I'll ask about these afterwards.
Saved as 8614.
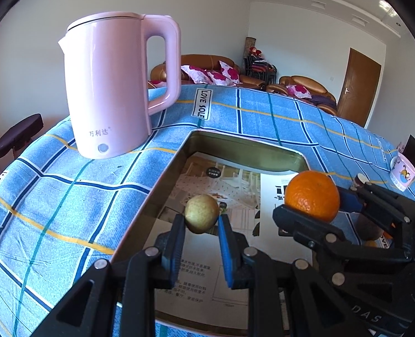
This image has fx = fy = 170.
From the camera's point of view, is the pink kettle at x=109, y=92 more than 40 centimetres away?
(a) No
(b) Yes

a

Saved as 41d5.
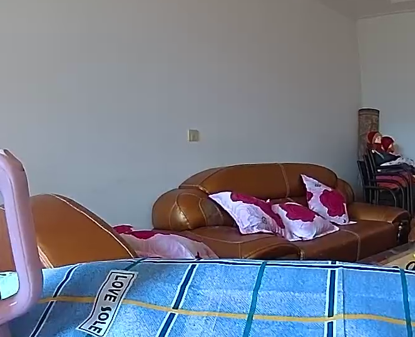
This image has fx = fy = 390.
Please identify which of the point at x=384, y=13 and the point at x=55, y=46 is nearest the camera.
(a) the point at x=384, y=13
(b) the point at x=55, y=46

b

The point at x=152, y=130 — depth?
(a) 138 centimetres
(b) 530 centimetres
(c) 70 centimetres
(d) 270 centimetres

d

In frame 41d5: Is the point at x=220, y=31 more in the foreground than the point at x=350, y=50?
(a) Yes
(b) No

a

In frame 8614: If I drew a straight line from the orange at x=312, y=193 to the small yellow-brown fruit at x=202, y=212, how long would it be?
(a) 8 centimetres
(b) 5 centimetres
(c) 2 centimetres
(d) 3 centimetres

a

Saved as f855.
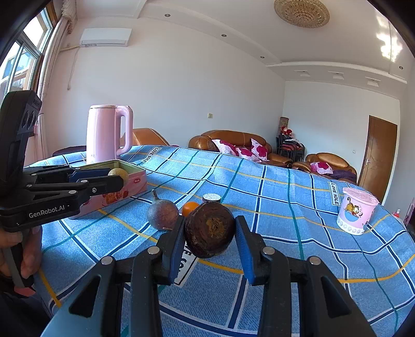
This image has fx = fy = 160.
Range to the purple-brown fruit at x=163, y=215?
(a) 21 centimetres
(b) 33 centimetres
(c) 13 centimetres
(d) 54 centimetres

a

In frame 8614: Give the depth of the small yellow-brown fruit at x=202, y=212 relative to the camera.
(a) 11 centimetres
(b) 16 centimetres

a

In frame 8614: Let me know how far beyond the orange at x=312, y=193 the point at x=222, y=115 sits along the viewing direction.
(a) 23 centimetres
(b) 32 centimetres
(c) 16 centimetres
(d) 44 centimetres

a

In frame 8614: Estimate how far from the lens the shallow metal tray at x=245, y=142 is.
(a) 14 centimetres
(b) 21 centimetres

b

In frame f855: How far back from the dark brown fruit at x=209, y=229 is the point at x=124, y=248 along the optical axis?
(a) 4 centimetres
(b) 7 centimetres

b

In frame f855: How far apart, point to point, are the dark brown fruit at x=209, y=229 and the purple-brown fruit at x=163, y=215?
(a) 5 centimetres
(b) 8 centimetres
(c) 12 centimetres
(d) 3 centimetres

c

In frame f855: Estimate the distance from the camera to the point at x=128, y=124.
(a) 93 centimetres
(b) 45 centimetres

b

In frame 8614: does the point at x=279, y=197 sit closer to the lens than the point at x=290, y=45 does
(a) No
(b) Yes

b

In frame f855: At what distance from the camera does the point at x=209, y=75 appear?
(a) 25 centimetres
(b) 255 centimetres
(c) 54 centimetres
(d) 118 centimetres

b

